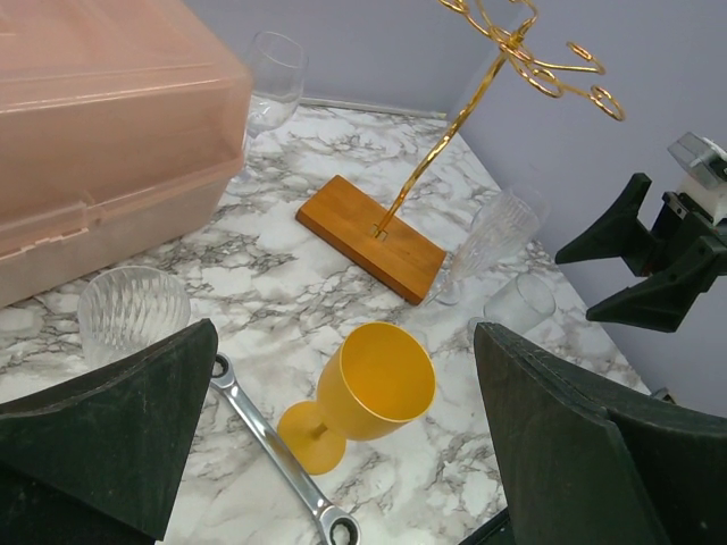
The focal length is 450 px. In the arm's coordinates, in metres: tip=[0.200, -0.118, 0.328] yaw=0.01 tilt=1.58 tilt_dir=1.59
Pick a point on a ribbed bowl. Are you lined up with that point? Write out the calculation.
Ribbed bowl: pixel (132, 307)
Going straight down, the gripper lands at: (187, 522)
Offset right in the image ~ -0.080 m
Offset up in the image ~ 0.075 m
Image right, in the arm's axes = (cos(yaw), sin(yaw)) = (cos(0.01), sin(0.01)) = (1.000, 0.010)
Image up, in the arm's axes = (-sin(yaw), cos(yaw)) = (-0.010, 1.000)
Move = offset right * image right + offset up * image up = -0.080 * (1.000, 0.010) + 0.075 * (-0.010, 1.000) = (-0.081, 0.074) m
New position = tip + move = (0.200, -0.118) + (-0.081, 0.074) = (0.119, -0.044) m
Length of the move = sqrt((-0.081)**2 + 0.074**2) = 0.110 m
Lined up (within 0.02 m)? 0.110 >= 0.02, so no
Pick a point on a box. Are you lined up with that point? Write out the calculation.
Box: pixel (125, 99)
Going straight down, the gripper lands at: (187, 522)
Offset right in the image ~ -0.137 m
Offset up in the image ~ 0.224 m
Image right, in the arm's axes = (cos(yaw), sin(yaw)) = (cos(0.01), sin(0.01)) = (1.000, 0.010)
Image up, in the arm's axes = (-sin(yaw), cos(yaw)) = (-0.010, 1.000)
Move = offset right * image right + offset up * image up = -0.137 * (1.000, 0.010) + 0.224 * (-0.010, 1.000) = (-0.139, 0.223) m
New position = tip + move = (0.200, -0.118) + (-0.139, 0.223) = (0.061, 0.105) m
Length of the move = sqrt((-0.139)**2 + 0.223**2) = 0.263 m
Lined up (within 0.02 m)? 0.263 >= 0.02, so no
